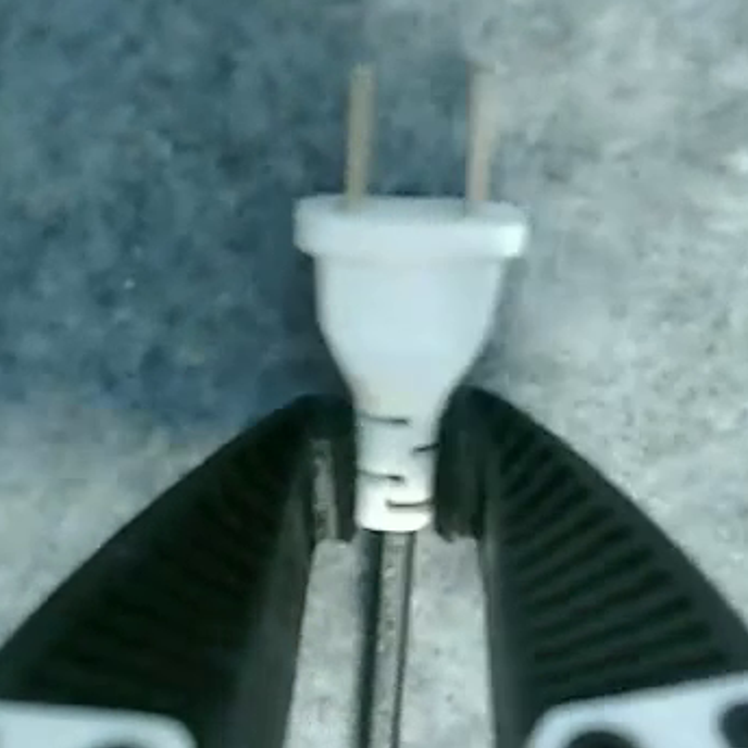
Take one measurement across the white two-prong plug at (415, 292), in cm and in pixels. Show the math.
Physical size: about 2.0 cm
Opposite edges: (319, 314), (503, 274)
Apparent size = sqrt((503 - 319)^2 + (314 - 274)^2) = 188 px
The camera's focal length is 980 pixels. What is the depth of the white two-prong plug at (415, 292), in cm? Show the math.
Depth = focal length * physical size / apparent size = 980 * 2.0 / 188 = 10.4 cm
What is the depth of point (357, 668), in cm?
12.3
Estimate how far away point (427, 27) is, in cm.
10.6
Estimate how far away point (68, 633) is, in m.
0.08
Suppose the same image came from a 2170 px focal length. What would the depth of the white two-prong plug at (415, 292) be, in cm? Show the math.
Depth = focal length * physical size / apparent size = 2170 * 2.0 / 188 = 23.1 cm
